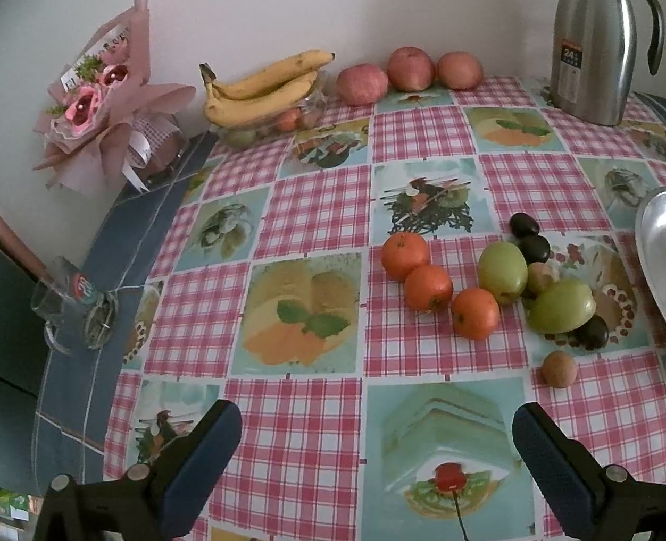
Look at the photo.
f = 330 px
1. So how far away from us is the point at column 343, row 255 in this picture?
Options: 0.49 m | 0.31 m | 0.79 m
0.31 m
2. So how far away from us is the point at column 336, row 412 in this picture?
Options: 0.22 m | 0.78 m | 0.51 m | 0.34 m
0.22 m
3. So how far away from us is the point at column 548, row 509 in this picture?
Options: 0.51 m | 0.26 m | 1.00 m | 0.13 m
0.13 m
